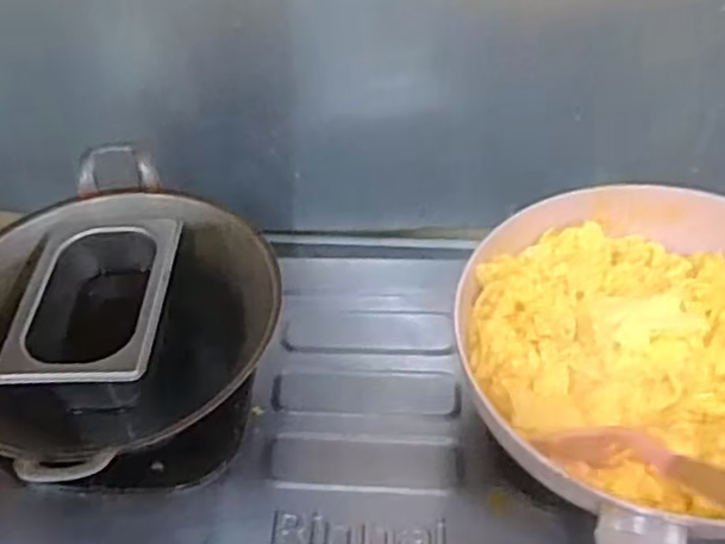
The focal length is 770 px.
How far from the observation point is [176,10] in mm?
836

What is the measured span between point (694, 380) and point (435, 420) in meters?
0.198

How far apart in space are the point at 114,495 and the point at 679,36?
65.4cm

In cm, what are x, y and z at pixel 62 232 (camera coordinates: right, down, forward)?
(-25.1, -3.2, 63.9)

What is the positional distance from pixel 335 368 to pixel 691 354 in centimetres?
28.5

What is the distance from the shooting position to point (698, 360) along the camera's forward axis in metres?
0.583

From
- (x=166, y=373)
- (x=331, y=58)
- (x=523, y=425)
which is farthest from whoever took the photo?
(x=331, y=58)

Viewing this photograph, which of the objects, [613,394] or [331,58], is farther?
[331,58]

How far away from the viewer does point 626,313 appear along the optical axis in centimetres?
59.3

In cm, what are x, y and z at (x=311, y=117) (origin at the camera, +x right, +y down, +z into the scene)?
(-5.5, -15.6, 83.2)

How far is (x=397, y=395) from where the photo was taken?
26.28 inches

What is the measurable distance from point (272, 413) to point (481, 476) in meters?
0.182

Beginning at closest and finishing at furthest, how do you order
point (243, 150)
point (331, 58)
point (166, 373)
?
point (166, 373) < point (331, 58) < point (243, 150)

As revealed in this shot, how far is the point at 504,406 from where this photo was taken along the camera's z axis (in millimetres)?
548

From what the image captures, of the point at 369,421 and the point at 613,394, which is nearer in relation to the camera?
the point at 613,394

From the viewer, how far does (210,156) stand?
902 mm

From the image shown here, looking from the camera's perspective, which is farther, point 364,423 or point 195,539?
point 364,423

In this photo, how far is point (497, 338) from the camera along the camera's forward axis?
58.9cm

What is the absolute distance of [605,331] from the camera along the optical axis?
23.23 inches

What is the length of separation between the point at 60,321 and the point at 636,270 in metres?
0.458

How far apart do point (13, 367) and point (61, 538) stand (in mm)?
138

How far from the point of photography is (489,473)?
0.592 m

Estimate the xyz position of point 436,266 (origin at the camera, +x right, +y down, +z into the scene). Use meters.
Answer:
(0.073, -0.003, 0.796)
